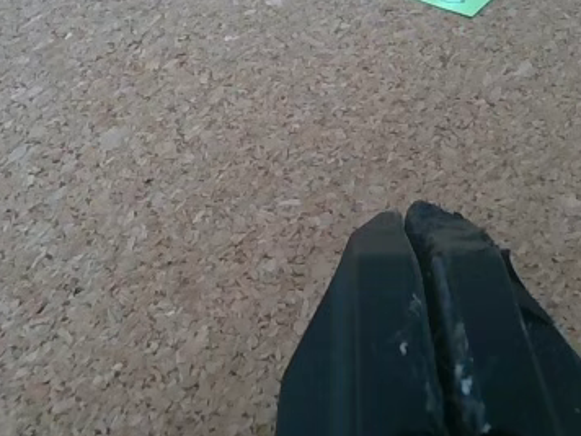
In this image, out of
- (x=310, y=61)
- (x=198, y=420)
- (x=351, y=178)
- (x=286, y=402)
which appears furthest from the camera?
(x=310, y=61)

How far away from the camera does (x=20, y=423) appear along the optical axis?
0.312ft

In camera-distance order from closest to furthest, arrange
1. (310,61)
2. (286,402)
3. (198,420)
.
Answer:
(286,402), (198,420), (310,61)

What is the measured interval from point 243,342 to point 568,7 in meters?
0.108

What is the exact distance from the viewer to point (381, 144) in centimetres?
12.1

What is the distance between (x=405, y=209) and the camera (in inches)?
4.35

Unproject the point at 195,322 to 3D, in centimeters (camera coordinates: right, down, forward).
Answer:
(-1.4, 1.6, 10.2)

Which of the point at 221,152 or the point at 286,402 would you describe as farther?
the point at 221,152

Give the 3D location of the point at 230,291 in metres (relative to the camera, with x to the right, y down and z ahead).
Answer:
(-0.009, 0.012, 0.104)

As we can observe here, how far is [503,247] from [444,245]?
1.05 inches

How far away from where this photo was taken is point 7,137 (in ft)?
0.430

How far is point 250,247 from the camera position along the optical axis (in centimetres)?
10.9

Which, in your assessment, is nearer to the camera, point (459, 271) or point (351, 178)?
point (459, 271)

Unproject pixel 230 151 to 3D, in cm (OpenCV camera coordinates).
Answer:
(-1.1, -1.3, 12.3)

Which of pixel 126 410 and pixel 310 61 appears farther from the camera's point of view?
pixel 310 61

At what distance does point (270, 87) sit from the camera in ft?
0.437

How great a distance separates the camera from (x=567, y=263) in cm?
10.0

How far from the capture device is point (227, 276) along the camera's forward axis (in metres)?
0.106

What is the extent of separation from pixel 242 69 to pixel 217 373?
0.225 feet

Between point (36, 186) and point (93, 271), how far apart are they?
0.024m

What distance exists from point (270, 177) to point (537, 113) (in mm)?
54

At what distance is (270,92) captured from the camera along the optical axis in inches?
5.22

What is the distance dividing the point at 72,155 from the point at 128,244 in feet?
0.085
